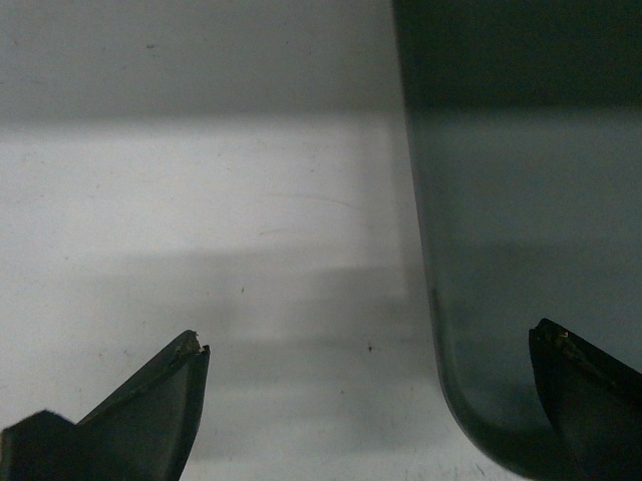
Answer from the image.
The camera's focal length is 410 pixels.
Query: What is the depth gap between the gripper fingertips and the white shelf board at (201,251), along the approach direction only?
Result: Approx. 4.8 centimetres.
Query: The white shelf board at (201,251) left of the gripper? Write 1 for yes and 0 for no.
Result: 1
